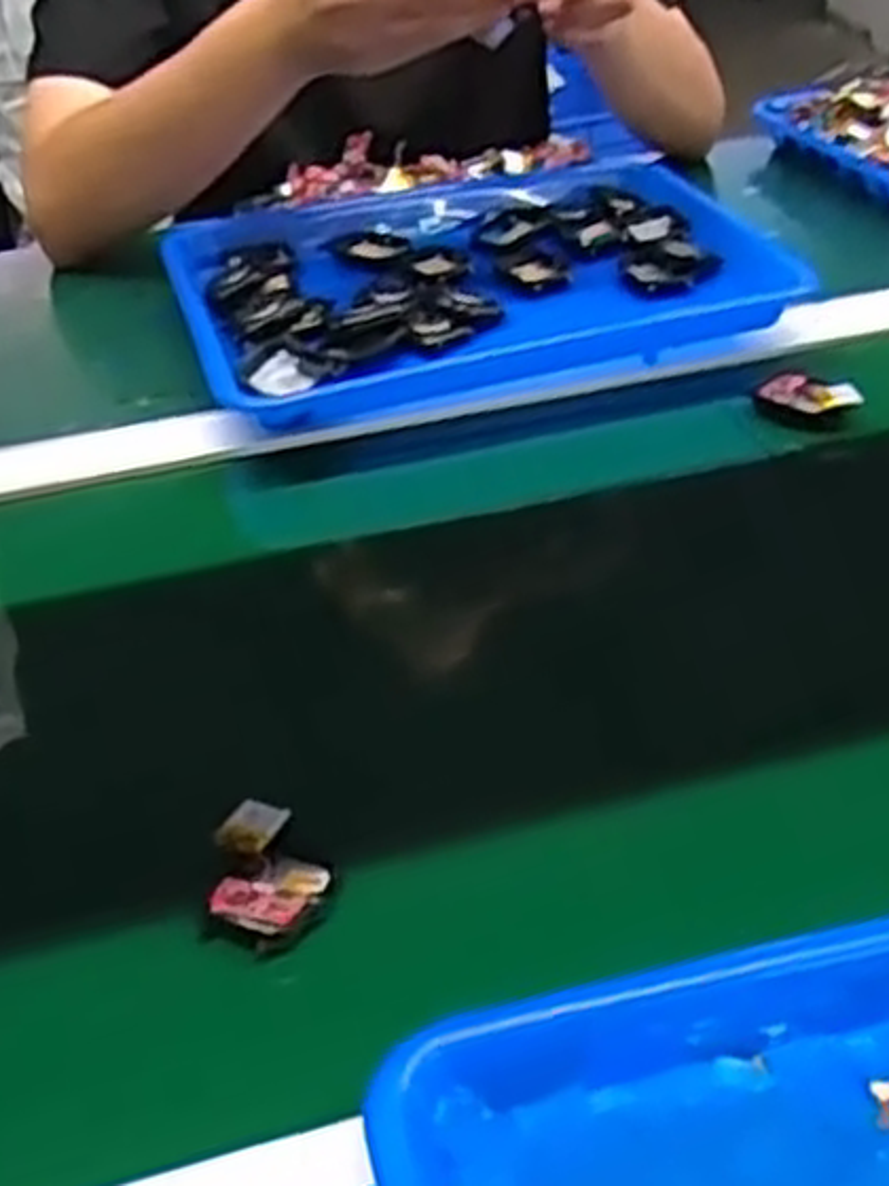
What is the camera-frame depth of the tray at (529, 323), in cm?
86.3
